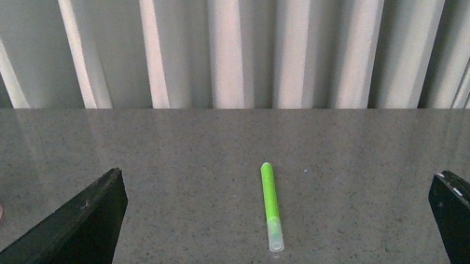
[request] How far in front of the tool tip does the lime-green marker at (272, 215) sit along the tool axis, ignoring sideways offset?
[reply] Approx. 9 inches.
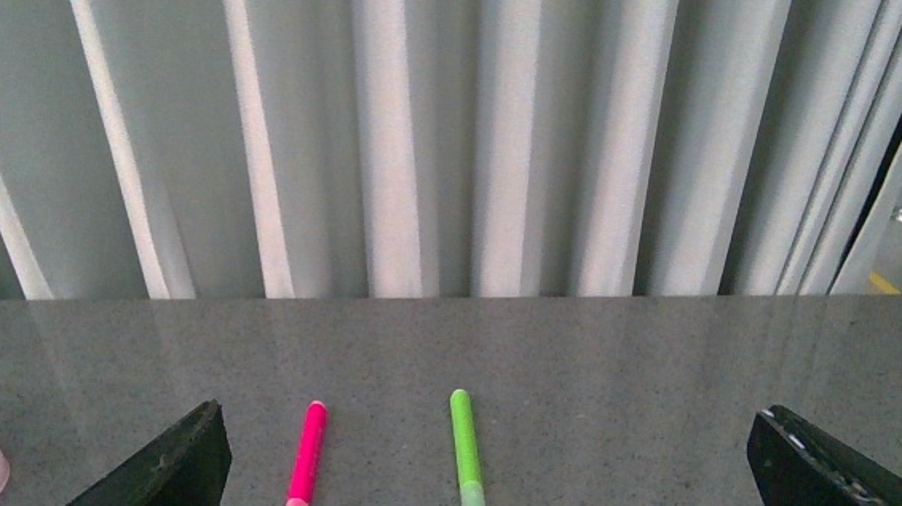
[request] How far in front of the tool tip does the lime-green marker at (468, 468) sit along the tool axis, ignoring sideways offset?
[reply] Approx. 10 inches.
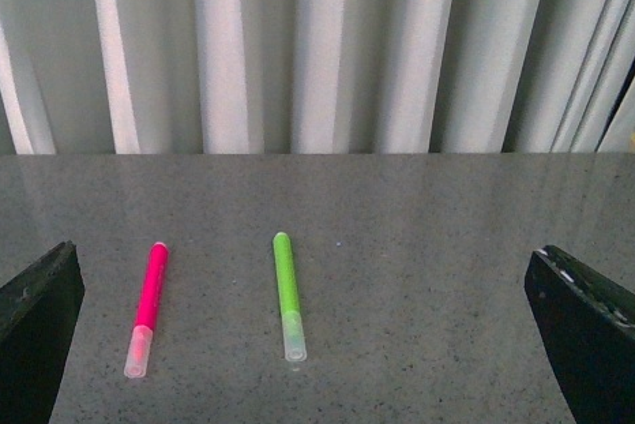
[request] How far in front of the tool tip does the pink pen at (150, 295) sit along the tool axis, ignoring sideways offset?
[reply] Approx. 10 inches.
